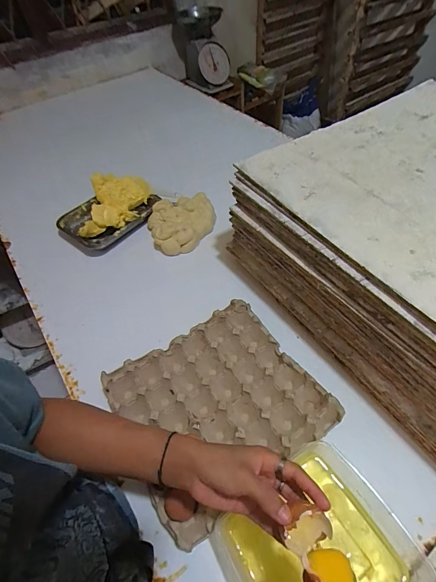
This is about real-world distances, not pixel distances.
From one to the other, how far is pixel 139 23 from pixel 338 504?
265.3 cm

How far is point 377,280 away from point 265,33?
234.6 centimetres

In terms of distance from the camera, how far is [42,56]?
5.141ft

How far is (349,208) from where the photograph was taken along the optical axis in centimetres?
50.3

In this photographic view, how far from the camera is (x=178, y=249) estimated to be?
0.80 m

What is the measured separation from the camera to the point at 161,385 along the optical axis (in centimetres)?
56.3

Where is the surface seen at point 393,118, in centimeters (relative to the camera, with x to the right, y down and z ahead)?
(37.8, -37.1, 66.6)

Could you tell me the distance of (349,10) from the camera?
2.06 m

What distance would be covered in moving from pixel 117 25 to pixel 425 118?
74.04 inches

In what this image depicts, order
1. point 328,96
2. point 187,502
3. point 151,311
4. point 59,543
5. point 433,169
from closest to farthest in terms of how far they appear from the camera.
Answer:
point 59,543 < point 187,502 < point 433,169 < point 151,311 < point 328,96

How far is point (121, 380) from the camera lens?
0.56 meters

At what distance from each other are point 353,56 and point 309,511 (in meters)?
1.97

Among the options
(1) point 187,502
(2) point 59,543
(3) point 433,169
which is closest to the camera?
(2) point 59,543

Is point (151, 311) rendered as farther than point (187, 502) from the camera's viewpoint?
Yes

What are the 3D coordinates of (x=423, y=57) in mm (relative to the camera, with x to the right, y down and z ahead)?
(1237, -1405, 1863)

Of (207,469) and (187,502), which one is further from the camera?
(187,502)

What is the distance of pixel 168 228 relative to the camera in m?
0.79

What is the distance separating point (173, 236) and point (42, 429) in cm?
52.1

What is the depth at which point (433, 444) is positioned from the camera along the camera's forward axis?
46.9 centimetres

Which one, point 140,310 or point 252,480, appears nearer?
point 252,480

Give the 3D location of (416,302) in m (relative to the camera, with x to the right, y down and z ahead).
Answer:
(0.251, 0.015, 0.391)

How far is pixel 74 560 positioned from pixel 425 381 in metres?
0.45

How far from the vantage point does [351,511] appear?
1.470ft
